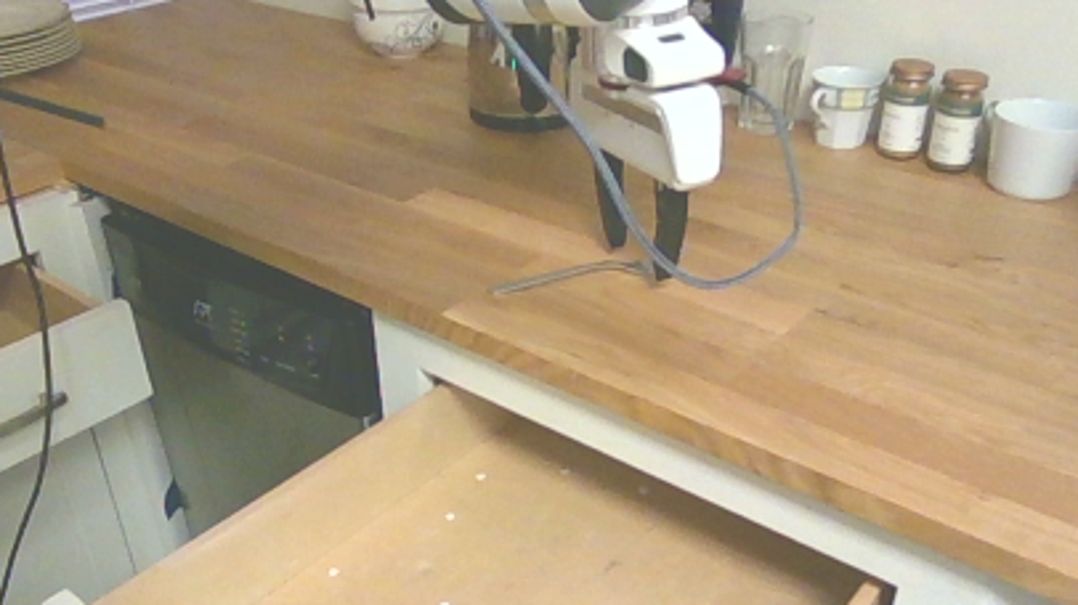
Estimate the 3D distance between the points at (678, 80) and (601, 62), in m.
0.074
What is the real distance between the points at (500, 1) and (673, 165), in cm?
17.8
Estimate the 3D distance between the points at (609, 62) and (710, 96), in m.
0.084
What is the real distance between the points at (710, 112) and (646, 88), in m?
0.052
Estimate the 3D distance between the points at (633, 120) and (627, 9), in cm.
12.4
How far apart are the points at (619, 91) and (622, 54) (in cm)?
4.4
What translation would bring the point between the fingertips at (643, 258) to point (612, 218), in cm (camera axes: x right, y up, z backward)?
-2.7, 3.8, -1.6
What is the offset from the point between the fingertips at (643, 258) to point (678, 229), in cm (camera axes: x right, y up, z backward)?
2.1, 1.8, 6.6
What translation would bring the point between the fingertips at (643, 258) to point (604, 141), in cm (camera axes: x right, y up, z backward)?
-3.8, 9.8, 3.1
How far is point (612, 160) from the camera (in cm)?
91.4
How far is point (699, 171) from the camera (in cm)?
78.6
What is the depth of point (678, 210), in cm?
84.6
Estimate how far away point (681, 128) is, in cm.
76.9
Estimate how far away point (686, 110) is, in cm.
76.7
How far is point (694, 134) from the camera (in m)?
0.774
